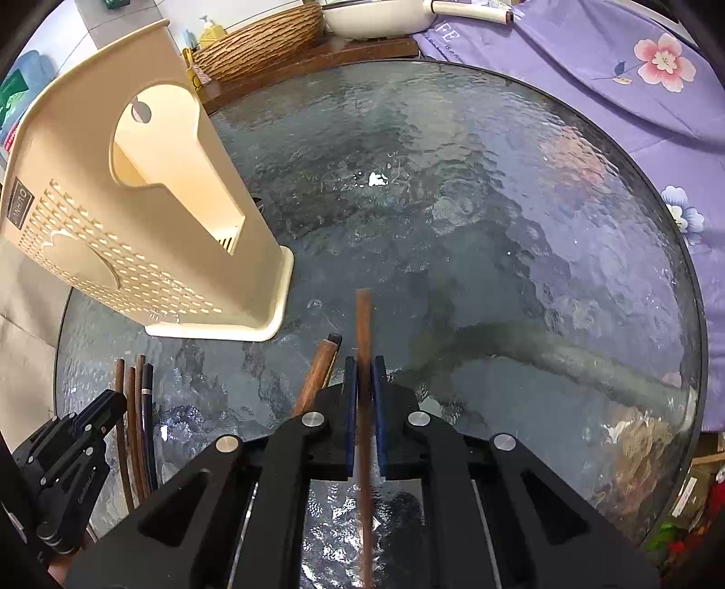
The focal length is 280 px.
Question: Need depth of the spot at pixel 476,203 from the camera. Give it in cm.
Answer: ~15.9 centimetres

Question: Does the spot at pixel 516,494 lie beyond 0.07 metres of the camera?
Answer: no

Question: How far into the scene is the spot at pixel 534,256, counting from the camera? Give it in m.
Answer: ~0.134 metres

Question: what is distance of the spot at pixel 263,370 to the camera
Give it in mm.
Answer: ~136 millimetres

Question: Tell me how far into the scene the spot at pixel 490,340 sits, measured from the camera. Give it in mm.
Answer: ~120 millimetres

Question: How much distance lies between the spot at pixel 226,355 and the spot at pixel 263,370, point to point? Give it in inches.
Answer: ~1.1 inches

